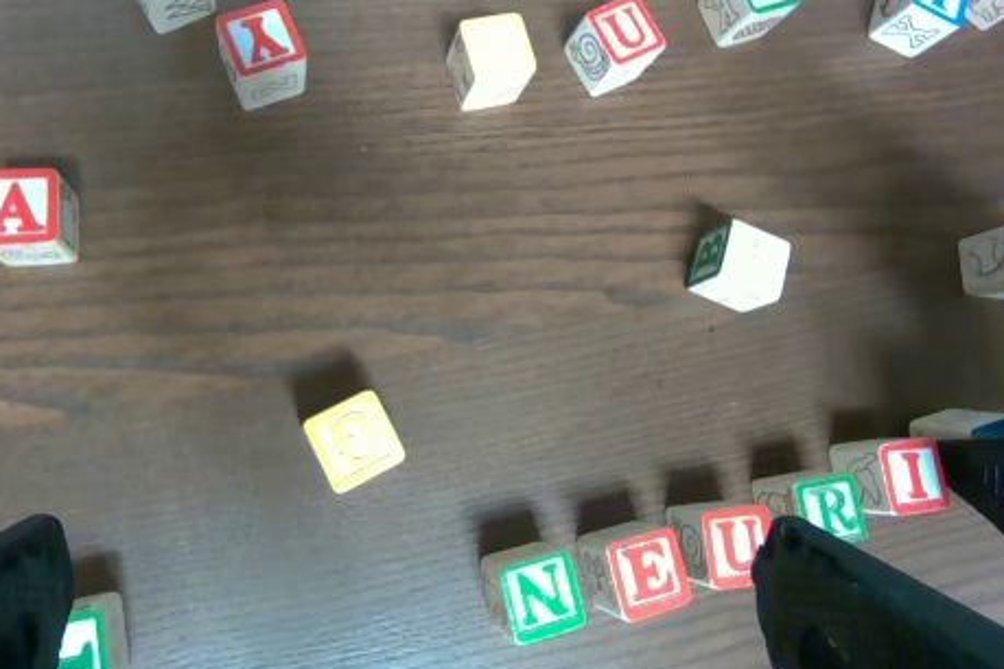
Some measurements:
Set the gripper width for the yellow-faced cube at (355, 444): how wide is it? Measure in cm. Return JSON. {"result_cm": 3.0}
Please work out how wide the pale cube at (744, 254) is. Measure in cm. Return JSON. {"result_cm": 3.9}
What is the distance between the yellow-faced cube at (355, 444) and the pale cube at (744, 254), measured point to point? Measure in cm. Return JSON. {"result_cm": 19.1}
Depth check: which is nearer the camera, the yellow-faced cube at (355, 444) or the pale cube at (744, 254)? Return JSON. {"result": "yellow-faced cube"}
